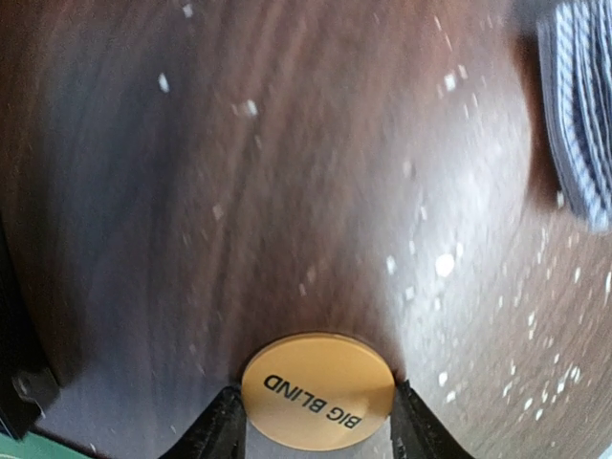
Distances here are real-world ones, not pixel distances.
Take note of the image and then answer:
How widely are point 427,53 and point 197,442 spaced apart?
0.362ft

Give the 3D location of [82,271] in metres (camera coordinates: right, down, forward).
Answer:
(-0.075, 0.010, 0.085)

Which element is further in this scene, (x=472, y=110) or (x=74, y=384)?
(x=74, y=384)

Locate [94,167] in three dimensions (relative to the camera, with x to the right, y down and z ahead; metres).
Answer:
(-0.064, -0.021, 0.077)

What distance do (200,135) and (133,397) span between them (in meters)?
0.096

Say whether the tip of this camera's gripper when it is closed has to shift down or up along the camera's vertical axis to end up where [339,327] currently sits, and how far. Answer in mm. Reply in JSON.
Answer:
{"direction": "up", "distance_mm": 27}

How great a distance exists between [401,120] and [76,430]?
0.602ft

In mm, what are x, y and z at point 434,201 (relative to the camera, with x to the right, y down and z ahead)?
(31, -10, 79)

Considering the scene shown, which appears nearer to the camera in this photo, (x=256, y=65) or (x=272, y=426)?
(x=256, y=65)

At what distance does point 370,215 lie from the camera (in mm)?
80

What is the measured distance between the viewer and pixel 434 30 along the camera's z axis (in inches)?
2.69

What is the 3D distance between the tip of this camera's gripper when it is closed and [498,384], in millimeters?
65

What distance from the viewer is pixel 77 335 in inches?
3.57

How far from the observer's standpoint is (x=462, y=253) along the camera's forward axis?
0.083m

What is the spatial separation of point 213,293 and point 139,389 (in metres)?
0.054

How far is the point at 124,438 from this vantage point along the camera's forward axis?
0.103 m

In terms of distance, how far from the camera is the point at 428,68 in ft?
0.233

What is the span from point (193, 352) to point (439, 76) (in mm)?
105

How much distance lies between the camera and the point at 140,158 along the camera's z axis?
77mm

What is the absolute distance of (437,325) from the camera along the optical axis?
0.088 meters

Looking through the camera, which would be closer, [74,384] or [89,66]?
[89,66]

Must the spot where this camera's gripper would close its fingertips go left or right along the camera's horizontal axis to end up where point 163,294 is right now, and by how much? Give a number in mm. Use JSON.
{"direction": "left", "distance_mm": 45}

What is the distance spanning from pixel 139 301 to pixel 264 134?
6.2 centimetres

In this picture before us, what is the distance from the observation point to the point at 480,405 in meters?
0.097

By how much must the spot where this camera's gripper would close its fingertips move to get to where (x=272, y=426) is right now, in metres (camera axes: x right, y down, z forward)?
(-0.015, 0.010, 0.000)
